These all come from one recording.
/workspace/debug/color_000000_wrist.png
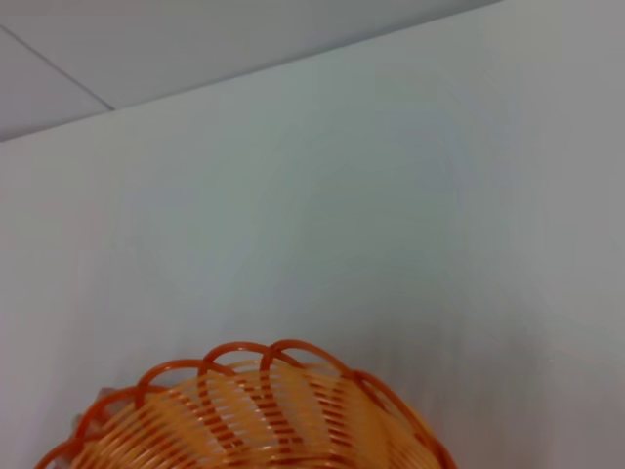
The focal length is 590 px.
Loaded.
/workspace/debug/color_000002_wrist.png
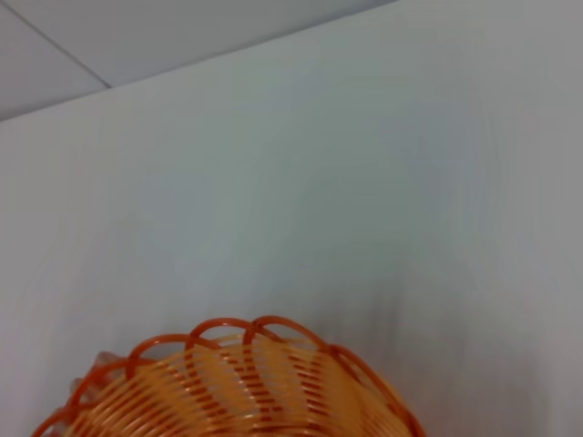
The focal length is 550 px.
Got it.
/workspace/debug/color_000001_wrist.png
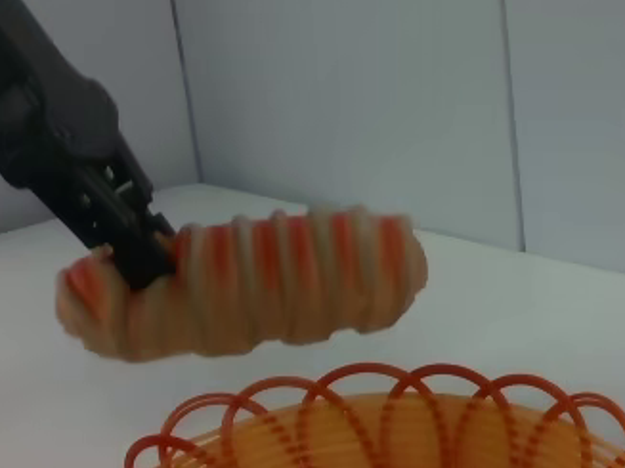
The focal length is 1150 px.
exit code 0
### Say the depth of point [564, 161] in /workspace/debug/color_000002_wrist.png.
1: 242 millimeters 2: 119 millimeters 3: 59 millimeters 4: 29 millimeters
1

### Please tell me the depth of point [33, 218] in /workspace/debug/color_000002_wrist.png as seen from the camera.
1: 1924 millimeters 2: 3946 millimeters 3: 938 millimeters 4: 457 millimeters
4

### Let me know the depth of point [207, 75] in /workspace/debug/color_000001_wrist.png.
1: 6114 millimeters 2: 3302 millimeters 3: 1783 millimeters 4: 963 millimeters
4

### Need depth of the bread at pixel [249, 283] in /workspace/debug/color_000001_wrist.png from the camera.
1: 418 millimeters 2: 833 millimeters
1

